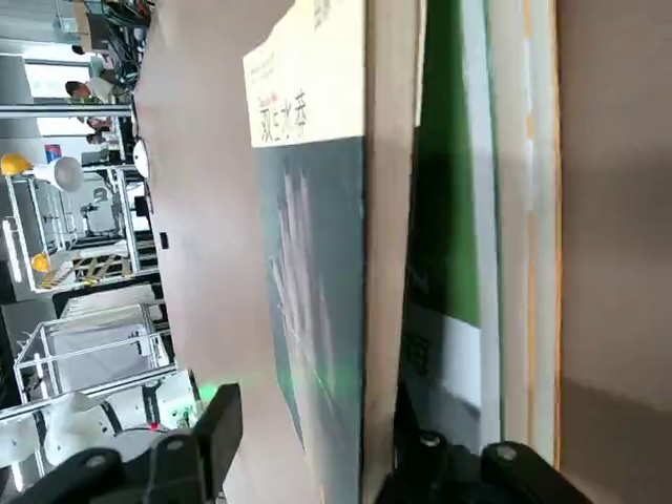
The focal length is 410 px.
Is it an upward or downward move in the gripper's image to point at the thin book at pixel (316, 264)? Up
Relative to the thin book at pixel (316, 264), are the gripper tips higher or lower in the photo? Lower
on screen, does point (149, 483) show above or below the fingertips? Below
